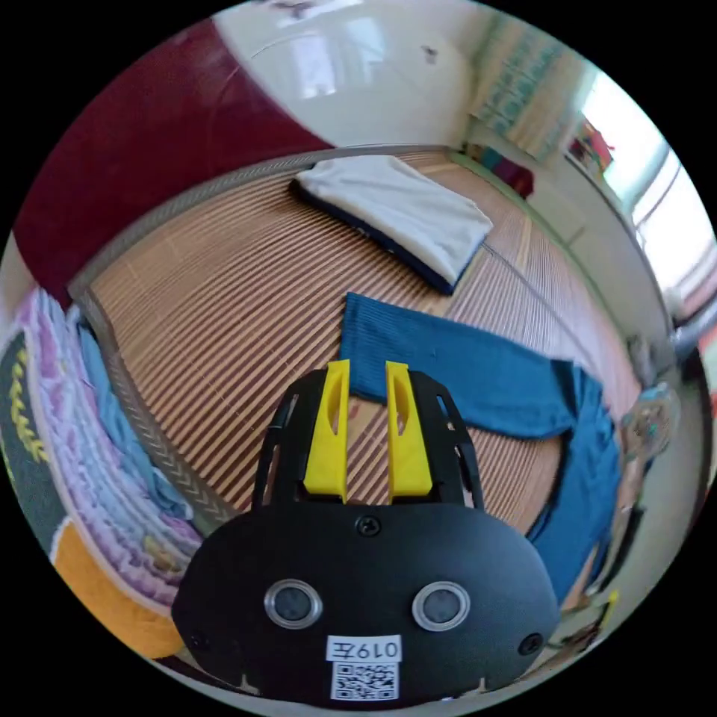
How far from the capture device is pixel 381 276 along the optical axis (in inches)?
12.12

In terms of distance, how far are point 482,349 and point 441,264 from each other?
0.151 m

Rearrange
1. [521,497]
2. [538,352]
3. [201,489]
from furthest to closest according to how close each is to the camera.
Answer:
[538,352]
[521,497]
[201,489]

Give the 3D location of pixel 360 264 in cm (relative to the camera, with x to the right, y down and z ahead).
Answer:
(-0.4, -15.6, 30.5)

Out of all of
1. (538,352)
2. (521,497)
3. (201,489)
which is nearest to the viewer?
(201,489)

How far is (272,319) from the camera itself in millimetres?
235

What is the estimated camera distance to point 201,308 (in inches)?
8.26

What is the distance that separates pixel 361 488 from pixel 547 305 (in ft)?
2.120

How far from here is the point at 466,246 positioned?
1.064 ft

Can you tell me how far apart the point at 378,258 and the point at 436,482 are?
1.101 feet

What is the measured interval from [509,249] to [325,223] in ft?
1.775

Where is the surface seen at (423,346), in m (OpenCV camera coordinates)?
(0.082, -0.024, 0.278)

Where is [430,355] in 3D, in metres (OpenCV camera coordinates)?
(0.092, -0.012, 0.275)

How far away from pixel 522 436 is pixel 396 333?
265 millimetres

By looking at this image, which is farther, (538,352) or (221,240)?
(538,352)

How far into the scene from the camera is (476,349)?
299 millimetres

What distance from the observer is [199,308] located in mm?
213

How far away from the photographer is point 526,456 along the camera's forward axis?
27.2cm

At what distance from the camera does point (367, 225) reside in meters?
0.308

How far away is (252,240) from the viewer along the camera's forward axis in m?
0.266

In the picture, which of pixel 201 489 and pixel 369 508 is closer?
pixel 369 508

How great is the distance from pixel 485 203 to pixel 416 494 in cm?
94.6

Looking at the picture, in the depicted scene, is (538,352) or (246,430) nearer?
(246,430)
